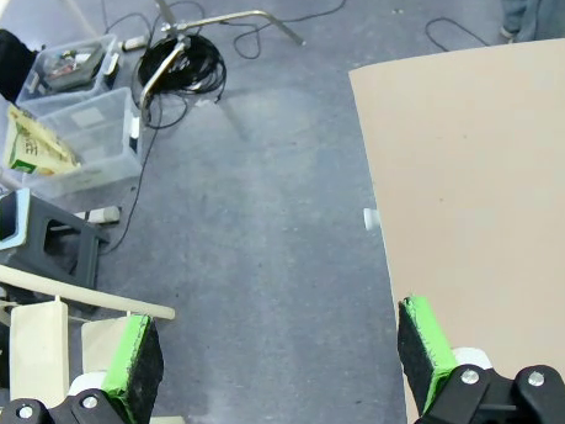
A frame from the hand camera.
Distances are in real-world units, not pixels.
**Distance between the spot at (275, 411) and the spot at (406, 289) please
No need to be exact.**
approx. 3 ft

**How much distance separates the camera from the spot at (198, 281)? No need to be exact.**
approx. 5 ft

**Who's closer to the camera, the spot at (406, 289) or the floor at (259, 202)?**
the spot at (406, 289)

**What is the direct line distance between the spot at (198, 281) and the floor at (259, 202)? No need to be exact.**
approx. 1 ft

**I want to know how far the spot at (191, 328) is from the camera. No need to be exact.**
approx. 5 ft

